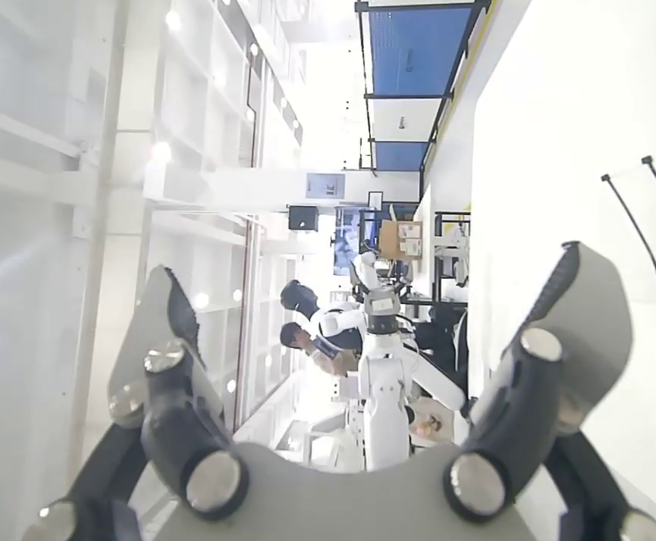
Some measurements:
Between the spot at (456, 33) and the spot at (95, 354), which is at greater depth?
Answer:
the spot at (95, 354)
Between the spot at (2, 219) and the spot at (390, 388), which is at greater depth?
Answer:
the spot at (2, 219)
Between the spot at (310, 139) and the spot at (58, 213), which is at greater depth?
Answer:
the spot at (310, 139)
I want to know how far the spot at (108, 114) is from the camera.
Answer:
4.17 m
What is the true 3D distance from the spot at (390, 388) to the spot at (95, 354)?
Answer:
3.66 m
